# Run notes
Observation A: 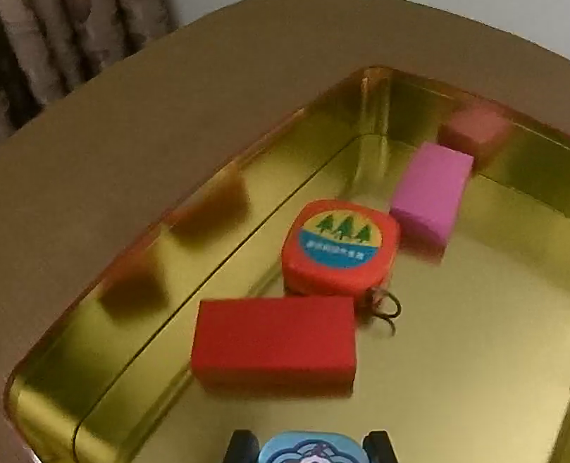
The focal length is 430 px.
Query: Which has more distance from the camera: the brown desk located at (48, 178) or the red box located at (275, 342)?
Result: The brown desk
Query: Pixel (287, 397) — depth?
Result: Approx. 14.5 cm
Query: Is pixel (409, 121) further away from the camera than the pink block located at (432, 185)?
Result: Yep
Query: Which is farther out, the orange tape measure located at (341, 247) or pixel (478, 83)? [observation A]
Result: Pixel (478, 83)
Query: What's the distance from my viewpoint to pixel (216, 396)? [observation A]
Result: Approx. 14.8 cm
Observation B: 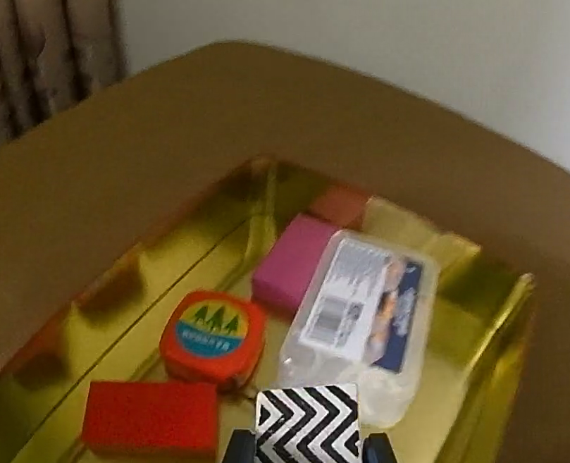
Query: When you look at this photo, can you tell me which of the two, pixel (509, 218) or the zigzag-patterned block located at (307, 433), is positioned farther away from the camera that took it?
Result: Pixel (509, 218)
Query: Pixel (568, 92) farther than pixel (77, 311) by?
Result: Approx. 15.1 cm
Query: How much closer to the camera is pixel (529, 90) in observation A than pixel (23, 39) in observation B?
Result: 29.3 cm
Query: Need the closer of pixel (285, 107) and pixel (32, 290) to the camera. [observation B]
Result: Pixel (32, 290)
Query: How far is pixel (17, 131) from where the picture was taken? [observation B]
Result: Approx. 65.3 cm
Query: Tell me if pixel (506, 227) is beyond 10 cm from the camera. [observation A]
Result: Yep
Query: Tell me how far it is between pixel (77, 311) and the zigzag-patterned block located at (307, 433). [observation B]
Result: Approx. 14.5 cm
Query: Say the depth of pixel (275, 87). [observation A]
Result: Approx. 30.1 cm
